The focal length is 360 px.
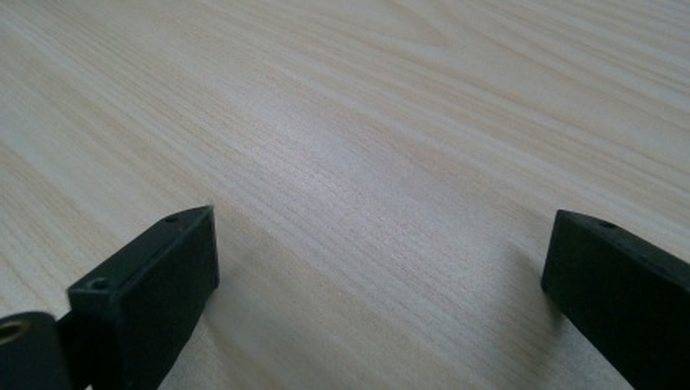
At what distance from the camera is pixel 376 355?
90 mm

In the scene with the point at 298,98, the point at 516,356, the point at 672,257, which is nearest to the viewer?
the point at 672,257

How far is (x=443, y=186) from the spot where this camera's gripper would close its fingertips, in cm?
2.4

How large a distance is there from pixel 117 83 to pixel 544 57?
0.544 ft

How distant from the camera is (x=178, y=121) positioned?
0.409 feet

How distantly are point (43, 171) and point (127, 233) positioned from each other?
40 millimetres

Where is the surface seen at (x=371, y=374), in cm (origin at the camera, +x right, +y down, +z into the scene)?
(0.7, 4.5, 8.7)

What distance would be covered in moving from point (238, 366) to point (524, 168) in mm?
104

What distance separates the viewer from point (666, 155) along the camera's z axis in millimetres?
118

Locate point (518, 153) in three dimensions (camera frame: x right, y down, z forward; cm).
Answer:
(5.8, -1.4, 11.8)

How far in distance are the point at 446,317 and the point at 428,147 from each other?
55 millimetres

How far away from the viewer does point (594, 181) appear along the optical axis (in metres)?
0.113

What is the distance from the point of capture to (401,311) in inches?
3.72

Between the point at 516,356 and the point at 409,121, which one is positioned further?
the point at 409,121

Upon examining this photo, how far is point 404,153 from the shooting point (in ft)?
0.388

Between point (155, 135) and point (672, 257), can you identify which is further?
point (155, 135)

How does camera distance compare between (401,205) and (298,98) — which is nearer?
(401,205)

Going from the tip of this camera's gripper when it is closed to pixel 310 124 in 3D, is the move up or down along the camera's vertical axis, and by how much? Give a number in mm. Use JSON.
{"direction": "up", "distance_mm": 31}

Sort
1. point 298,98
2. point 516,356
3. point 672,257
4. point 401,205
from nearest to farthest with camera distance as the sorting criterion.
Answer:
point 672,257, point 516,356, point 401,205, point 298,98

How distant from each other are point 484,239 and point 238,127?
0.088 metres

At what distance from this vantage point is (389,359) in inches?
3.50

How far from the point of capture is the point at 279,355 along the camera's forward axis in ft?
0.294

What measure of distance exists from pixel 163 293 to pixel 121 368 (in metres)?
0.013

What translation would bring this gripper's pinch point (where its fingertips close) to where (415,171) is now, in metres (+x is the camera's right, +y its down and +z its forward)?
(0.014, -0.014, 0.003)

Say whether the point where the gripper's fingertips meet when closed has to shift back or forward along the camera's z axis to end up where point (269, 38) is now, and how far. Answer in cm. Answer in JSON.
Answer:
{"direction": "forward", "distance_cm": 3.2}

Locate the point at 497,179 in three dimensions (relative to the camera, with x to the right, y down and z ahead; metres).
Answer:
(0.049, -0.005, 0.114)

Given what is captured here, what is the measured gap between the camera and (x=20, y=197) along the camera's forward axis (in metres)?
0.110
